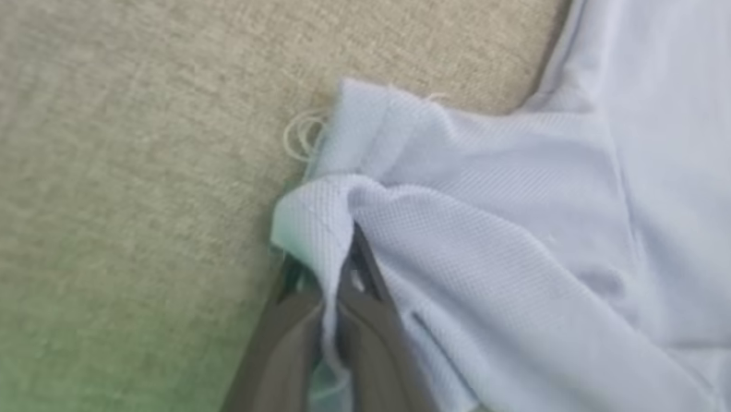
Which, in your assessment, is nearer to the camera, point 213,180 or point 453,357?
point 213,180

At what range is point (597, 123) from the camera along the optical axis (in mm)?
126

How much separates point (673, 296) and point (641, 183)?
0.041m

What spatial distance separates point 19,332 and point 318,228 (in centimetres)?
5.6

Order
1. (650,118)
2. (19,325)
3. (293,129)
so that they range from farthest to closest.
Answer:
(650,118) → (293,129) → (19,325)

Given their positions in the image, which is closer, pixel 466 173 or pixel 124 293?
pixel 124 293

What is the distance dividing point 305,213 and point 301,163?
1.6 cm

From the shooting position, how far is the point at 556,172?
121mm

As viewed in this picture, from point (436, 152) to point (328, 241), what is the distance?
3.8 centimetres

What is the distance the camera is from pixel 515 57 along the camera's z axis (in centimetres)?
12.1

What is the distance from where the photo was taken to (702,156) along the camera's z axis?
0.513 feet

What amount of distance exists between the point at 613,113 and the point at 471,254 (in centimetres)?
6.7

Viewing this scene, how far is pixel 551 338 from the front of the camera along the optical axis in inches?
4.43

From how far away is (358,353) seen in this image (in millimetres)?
71

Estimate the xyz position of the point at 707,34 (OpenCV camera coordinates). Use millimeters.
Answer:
(116, -58, 161)

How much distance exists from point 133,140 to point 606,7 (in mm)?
130

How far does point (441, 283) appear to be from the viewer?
10.3 centimetres

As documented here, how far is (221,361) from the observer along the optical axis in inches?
3.42

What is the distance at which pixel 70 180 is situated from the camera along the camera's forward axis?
7.4 cm

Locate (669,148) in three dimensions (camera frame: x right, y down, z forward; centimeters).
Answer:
(9.3, -1.8, 14.8)

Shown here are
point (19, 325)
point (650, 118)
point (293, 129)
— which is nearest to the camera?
point (19, 325)

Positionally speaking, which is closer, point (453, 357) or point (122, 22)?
point (122, 22)

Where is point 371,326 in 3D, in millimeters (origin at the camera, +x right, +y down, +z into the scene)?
(1, 19, 72)
